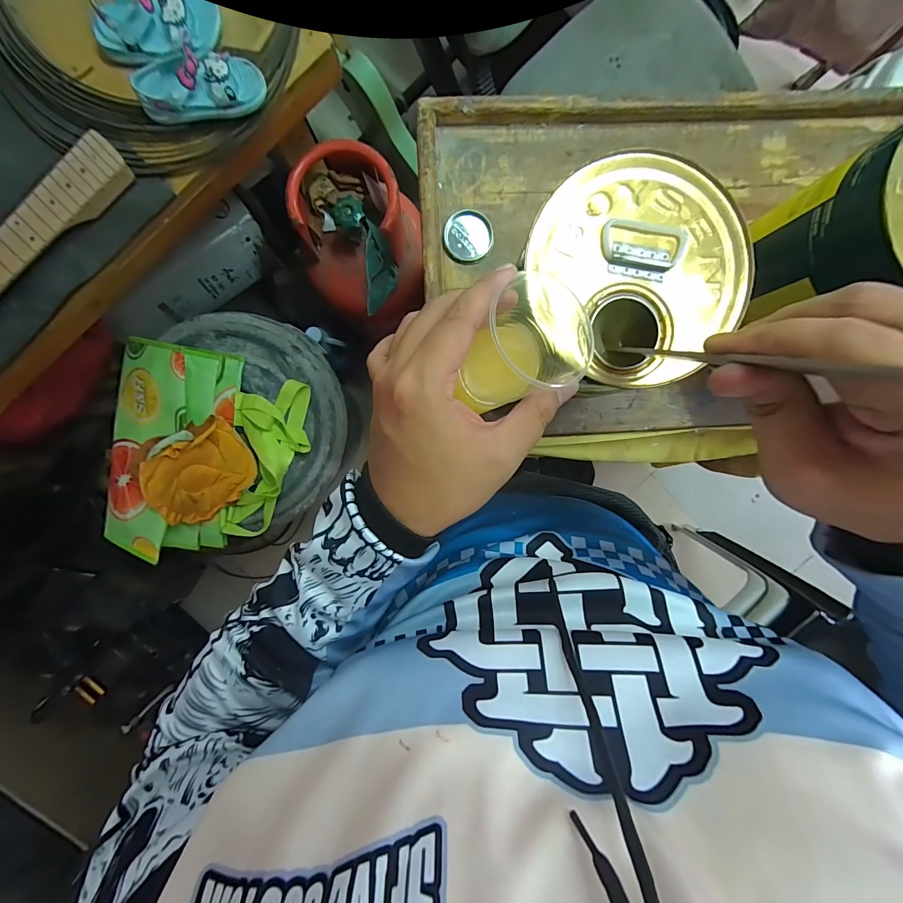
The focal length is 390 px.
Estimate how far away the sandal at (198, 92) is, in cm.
50.1
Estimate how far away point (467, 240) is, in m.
0.457
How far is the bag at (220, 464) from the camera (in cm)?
69.9
